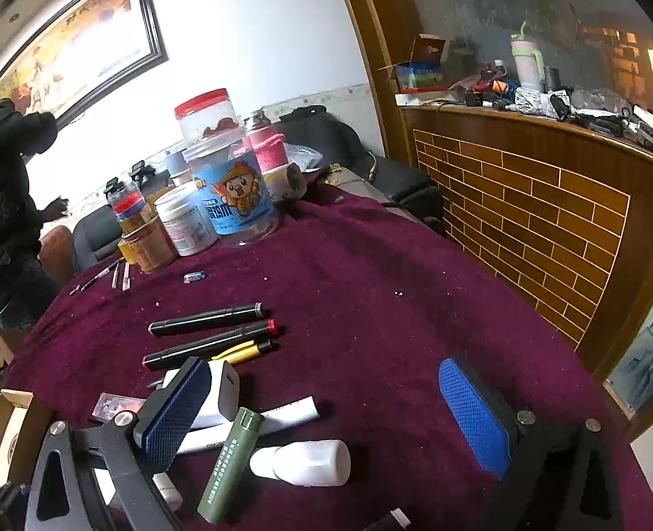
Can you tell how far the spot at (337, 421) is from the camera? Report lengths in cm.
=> 15.5
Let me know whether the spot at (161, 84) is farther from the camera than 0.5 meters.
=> yes
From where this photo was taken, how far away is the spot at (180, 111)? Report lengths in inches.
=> 11.6
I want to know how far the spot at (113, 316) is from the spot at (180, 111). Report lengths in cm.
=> 31.8
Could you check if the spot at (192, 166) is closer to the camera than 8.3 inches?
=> no
